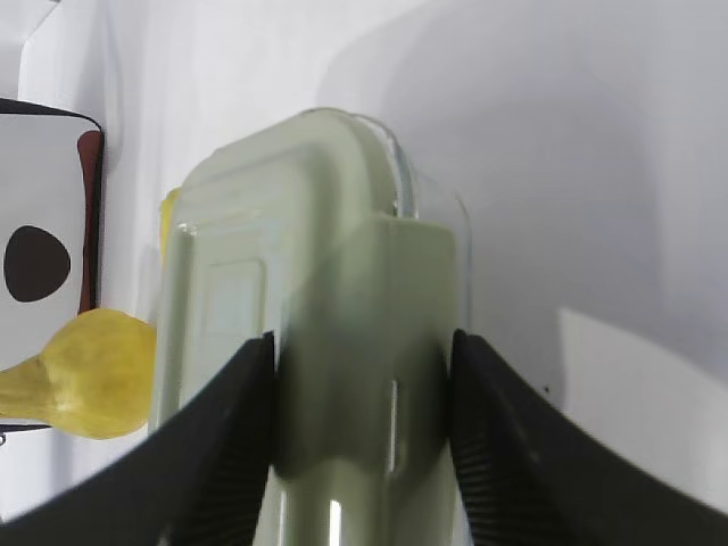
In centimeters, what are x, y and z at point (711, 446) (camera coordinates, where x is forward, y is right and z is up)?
(11.4, 7.0, -3.9)

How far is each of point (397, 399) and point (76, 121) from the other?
1.338 ft

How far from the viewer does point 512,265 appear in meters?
0.151

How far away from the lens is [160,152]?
13.72 inches

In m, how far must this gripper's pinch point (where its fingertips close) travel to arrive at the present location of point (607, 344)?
0.058

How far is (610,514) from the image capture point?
0.198 feet

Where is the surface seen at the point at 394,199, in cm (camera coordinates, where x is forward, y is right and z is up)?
(11.0, 0.5, 1.0)

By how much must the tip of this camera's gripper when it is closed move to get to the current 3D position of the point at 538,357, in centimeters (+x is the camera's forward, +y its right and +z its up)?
(2.3, 4.5, -0.2)

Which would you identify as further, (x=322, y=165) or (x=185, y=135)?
(x=185, y=135)

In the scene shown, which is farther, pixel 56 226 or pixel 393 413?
pixel 56 226

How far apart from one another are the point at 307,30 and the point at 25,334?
0.307 m

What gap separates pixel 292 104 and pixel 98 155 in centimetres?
25.7

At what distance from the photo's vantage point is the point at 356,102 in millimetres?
206

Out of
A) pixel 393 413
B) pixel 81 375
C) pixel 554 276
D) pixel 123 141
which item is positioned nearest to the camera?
pixel 393 413

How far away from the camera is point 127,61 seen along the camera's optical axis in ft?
1.319

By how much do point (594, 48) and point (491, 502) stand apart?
0.107 meters

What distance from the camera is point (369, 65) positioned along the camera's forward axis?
0.201m

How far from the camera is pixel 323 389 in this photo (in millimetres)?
103

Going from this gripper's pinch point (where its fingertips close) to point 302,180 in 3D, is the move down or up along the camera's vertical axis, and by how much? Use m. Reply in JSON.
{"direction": "up", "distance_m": 0.040}

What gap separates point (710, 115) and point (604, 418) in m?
0.070

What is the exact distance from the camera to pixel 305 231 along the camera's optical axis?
0.112m

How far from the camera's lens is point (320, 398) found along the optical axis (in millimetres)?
103

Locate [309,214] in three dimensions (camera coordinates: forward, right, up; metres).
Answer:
(0.112, -0.011, 0.008)

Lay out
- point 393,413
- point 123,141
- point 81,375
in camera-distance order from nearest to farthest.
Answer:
point 393,413
point 81,375
point 123,141

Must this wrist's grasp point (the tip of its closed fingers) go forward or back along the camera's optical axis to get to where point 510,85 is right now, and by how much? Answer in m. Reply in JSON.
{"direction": "forward", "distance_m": 0.033}

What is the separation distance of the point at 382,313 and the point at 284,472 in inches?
1.38
